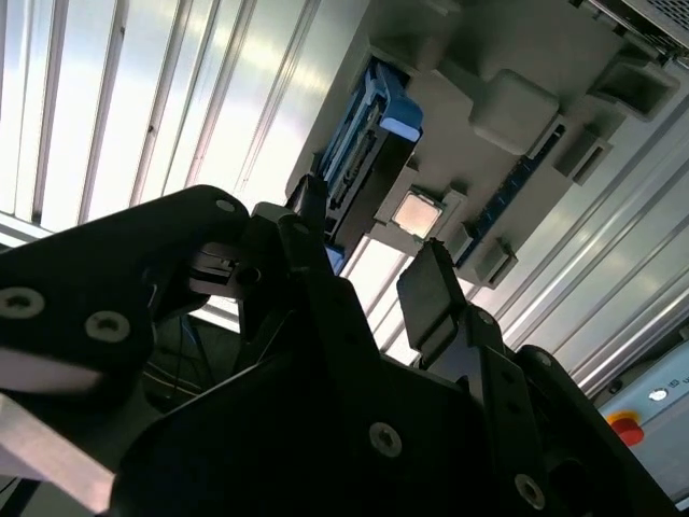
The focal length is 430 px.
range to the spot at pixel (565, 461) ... 9 cm
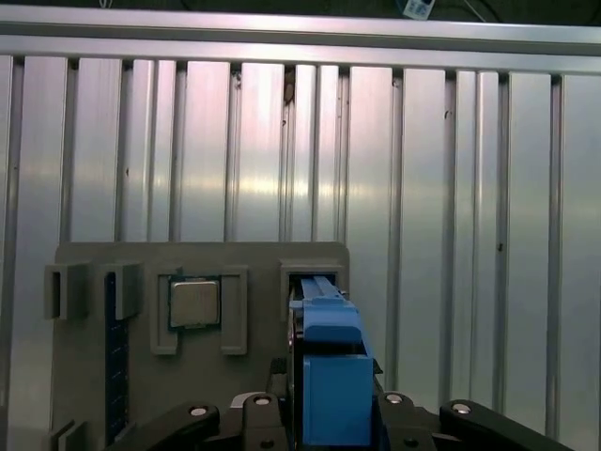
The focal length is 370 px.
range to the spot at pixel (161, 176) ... 27 cm
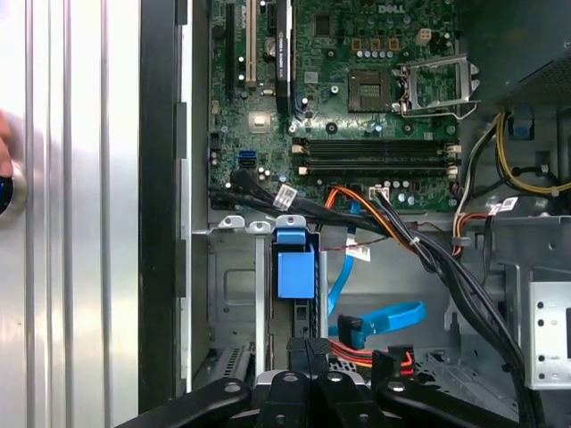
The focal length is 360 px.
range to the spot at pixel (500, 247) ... 28 cm
